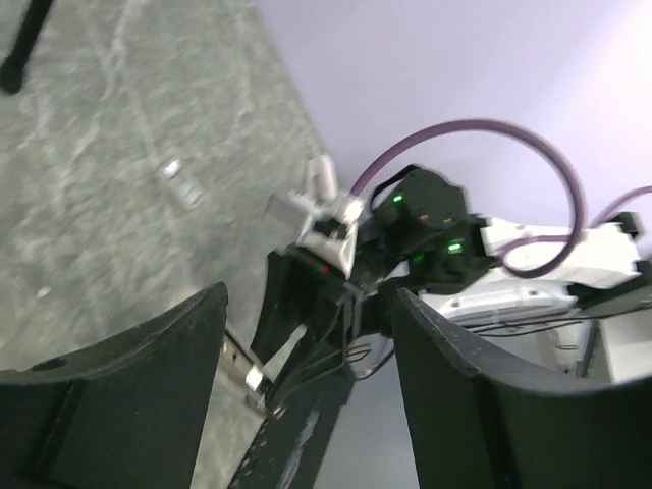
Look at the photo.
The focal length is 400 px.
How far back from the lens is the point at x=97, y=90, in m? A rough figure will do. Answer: 0.39
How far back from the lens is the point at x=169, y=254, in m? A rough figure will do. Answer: 0.41
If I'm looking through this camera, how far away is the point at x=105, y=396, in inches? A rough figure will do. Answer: 3
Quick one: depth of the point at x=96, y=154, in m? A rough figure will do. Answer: 0.37
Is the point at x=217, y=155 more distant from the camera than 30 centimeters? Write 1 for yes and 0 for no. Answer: 1
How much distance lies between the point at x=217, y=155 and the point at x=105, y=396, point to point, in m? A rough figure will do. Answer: 0.48
